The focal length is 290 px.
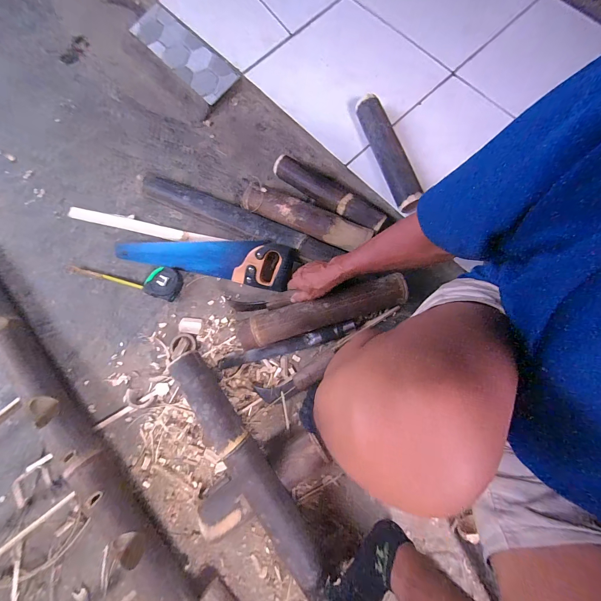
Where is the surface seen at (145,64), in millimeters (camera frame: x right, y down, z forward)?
(-446, -678, 828)

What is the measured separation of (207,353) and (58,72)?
0.960 meters

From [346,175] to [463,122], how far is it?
0.346 meters

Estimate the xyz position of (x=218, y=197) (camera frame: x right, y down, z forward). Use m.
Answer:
(-0.222, -0.278, 0.775)

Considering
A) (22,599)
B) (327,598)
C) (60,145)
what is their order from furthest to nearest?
(60,145) → (22,599) → (327,598)

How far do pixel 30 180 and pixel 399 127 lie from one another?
102.4cm

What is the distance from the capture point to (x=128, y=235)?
764mm

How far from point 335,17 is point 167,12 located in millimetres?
488

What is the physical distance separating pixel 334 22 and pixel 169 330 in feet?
3.078

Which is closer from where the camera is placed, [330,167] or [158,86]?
[330,167]

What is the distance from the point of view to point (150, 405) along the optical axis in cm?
66.9

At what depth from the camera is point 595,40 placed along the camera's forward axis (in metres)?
0.772

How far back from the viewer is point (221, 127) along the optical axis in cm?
80.7

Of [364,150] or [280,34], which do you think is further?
[280,34]

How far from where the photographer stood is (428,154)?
80.4cm

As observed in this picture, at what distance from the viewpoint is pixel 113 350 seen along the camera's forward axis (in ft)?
2.330

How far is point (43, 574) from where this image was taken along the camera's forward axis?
59.6 centimetres

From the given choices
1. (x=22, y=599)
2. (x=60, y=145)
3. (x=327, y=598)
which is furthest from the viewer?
(x=60, y=145)

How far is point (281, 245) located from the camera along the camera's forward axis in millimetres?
666

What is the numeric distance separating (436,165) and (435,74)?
240mm

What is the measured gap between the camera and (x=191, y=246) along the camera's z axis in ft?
2.299

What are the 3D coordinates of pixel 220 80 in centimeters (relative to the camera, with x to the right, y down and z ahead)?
(-22.1, -60.8, 79.6)
